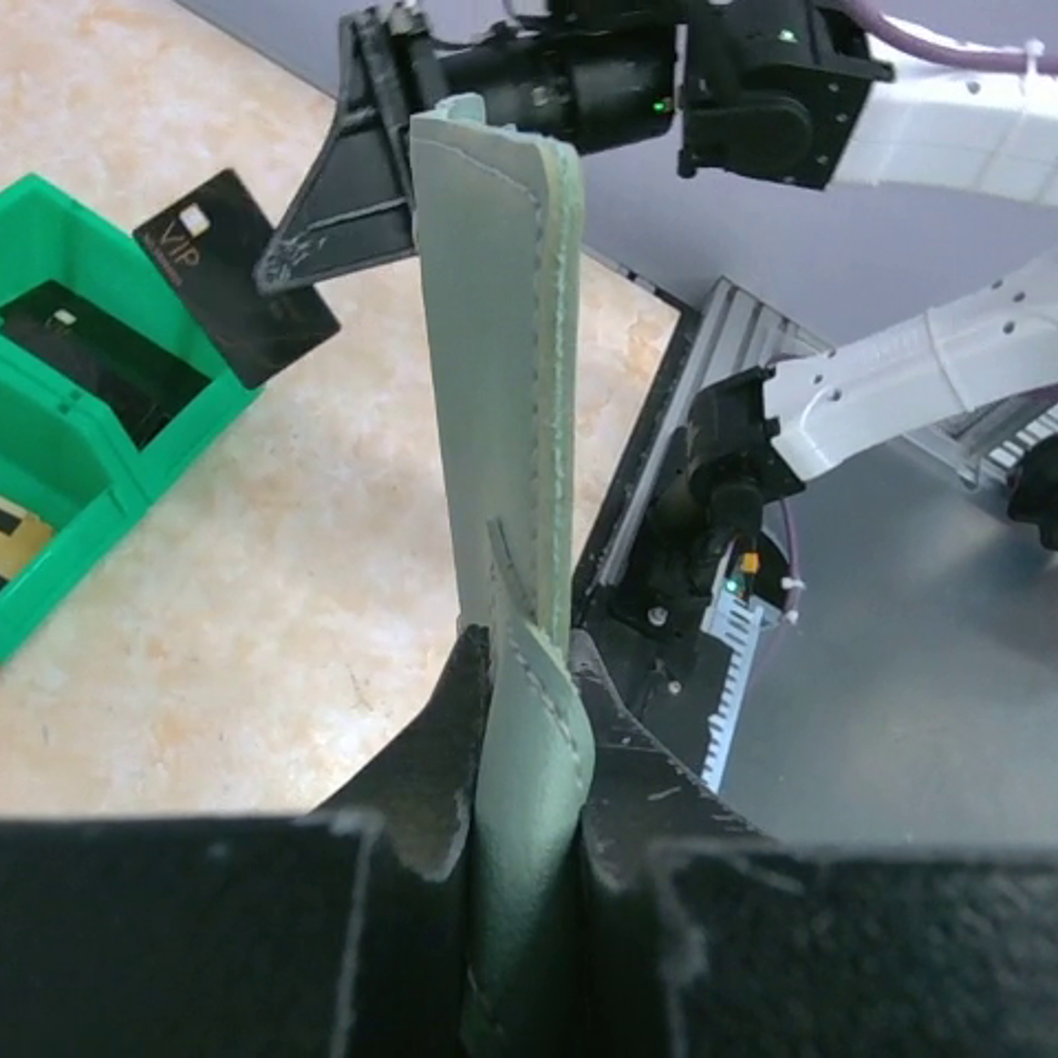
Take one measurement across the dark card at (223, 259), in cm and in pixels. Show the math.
Physical size: about 8.4 cm
Edge pixels: (181, 198), (292, 360)
Apparent size = sqrt((292 - 181)^2 + (360 - 198)^2) = 196 px
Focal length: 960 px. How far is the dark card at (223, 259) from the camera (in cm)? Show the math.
Depth = focal length * physical size / apparent size = 960 * 8.4 / 196 = 41.1 cm
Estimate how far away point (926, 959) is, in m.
0.032
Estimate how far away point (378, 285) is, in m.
0.747
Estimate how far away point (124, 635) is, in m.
0.537
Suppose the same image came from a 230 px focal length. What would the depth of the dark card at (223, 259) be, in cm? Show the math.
Depth = focal length * physical size / apparent size = 230 * 8.4 / 196 = 9.9 cm
